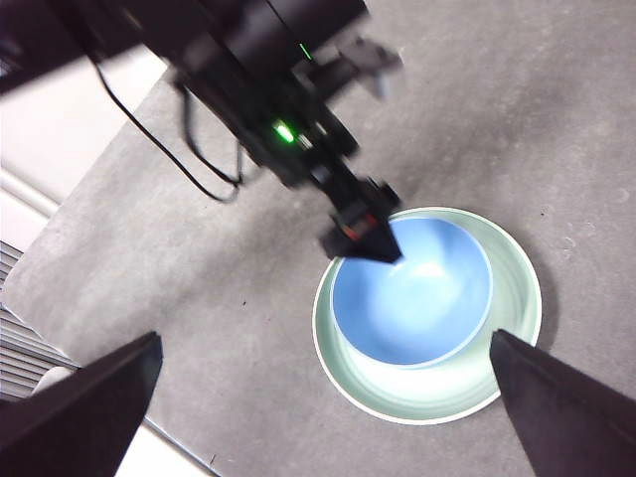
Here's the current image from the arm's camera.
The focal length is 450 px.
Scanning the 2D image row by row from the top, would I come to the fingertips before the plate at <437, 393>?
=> yes
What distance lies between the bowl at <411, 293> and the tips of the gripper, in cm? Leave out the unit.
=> 31.3
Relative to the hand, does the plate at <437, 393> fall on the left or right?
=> right
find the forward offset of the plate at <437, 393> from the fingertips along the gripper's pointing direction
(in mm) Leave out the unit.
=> 197
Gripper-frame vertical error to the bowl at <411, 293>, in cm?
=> 13.1 down
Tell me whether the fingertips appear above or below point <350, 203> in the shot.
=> below
